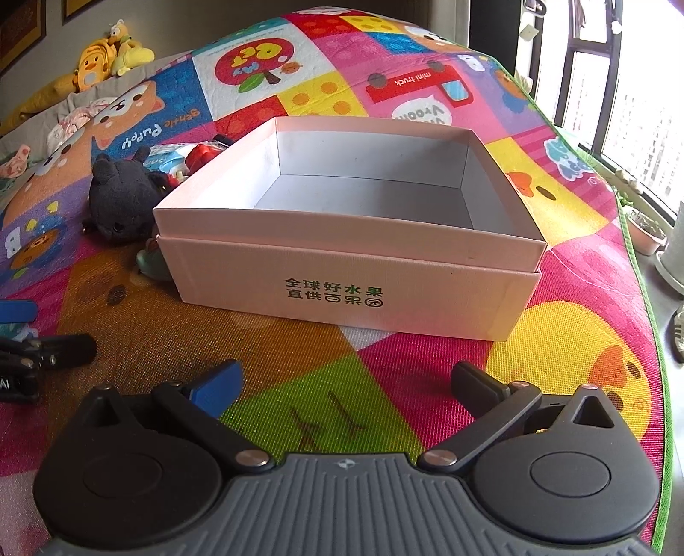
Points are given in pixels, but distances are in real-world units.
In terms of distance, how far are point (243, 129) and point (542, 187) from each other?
0.406 m

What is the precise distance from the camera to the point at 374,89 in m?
0.391

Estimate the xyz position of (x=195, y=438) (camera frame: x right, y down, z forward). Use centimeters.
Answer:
(-3.6, 3.5, 6.3)

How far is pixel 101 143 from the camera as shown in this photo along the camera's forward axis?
1.105 feet

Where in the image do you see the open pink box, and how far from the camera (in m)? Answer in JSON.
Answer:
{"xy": [355, 257], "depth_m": 0.130}

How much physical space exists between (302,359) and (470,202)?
0.182 meters

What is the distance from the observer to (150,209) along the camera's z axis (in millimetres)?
222

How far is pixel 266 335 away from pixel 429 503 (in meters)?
0.142

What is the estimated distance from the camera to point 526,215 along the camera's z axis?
134 mm

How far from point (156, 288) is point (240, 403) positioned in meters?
0.116

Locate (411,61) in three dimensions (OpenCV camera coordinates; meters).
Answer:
(0.101, -0.351, 0.395)

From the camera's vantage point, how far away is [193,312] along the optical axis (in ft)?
0.602

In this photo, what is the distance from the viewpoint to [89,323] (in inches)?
6.74

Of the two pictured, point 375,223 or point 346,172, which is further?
point 346,172

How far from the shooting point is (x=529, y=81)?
1.047 m

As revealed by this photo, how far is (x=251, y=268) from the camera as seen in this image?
15.8cm

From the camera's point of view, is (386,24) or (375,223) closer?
(375,223)
